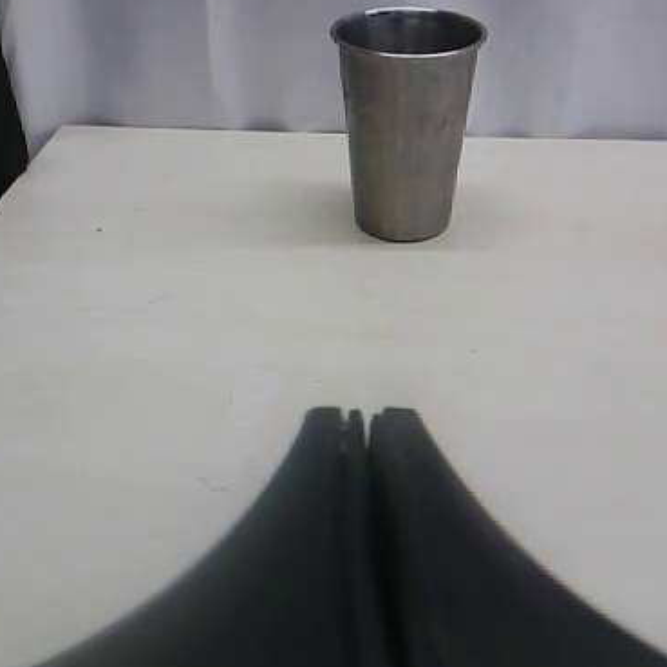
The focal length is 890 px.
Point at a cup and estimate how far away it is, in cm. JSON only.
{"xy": [405, 56], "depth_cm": 47.5}
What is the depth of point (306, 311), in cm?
48.8
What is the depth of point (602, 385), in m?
0.436
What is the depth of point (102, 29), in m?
0.647
